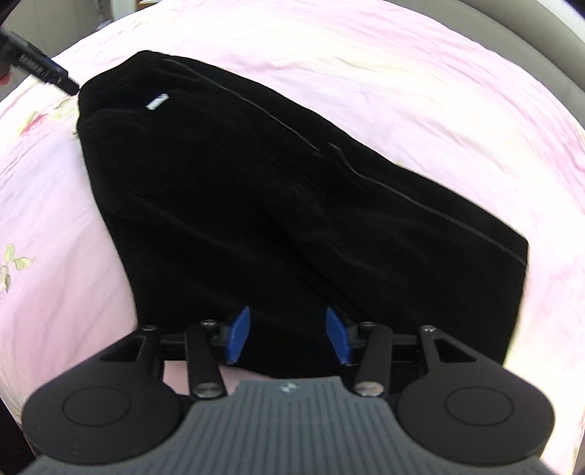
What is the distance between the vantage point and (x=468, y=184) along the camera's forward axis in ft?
0.96

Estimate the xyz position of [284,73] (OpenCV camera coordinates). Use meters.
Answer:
(-0.009, -0.269, 0.367)

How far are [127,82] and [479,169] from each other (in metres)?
0.51

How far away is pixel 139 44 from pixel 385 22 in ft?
1.91

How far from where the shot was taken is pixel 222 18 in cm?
49.1

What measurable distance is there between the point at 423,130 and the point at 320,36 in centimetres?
32.4

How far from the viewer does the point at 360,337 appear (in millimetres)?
93

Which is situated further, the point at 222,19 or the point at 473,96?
the point at 222,19

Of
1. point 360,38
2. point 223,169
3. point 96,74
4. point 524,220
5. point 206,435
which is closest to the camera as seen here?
point 206,435

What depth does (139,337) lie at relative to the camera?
0.259 feet

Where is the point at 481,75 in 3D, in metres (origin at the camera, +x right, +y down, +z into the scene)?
(0.437, -0.389, 0.416)

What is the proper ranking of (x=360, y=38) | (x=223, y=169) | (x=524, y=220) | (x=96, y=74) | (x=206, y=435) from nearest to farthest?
(x=206, y=435) → (x=223, y=169) → (x=524, y=220) → (x=96, y=74) → (x=360, y=38)

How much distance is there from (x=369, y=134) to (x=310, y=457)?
33.7cm

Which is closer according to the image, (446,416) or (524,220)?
(446,416)

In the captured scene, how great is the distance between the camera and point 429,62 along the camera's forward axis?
0.42 metres

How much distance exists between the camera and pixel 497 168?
0.32 m

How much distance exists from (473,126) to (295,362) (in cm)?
44.6

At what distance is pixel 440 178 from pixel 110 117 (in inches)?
16.49

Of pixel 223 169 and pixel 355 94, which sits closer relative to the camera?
pixel 223 169

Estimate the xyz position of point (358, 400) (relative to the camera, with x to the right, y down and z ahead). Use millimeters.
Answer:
(15, 34, 51)

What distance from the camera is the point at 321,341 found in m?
0.18

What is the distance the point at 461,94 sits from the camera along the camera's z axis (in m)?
0.39

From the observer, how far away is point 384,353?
0.07 m
